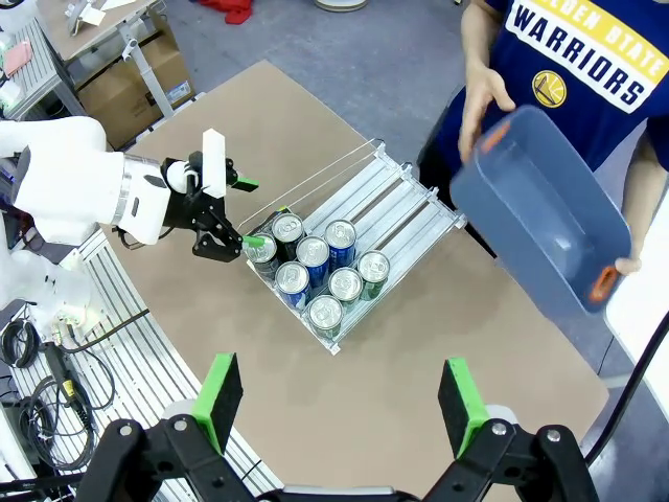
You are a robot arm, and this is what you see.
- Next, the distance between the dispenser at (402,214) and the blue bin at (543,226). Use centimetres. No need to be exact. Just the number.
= 29
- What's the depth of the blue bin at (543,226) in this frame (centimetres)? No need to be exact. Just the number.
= 55
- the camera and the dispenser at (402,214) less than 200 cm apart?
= yes
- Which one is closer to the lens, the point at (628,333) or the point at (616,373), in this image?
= point at (628,333)
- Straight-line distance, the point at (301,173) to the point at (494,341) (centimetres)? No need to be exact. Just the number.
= 53
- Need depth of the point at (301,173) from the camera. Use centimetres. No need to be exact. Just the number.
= 79
